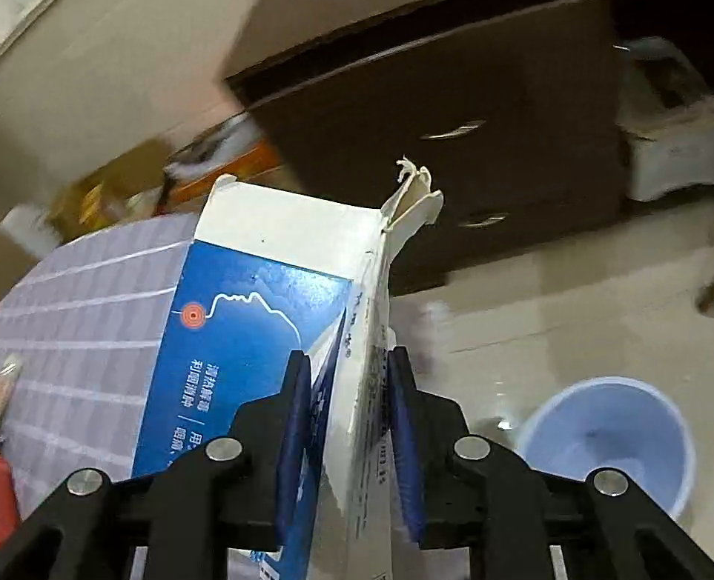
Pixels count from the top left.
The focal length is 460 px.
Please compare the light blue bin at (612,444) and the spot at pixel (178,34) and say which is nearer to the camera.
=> The light blue bin at (612,444)
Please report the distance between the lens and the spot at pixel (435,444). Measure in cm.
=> 8.1 centimetres
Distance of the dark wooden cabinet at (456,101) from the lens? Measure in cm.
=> 62.9 centimetres
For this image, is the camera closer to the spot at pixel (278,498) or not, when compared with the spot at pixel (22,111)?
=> Yes
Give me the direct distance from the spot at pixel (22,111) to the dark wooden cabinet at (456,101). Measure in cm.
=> 131.6 centimetres
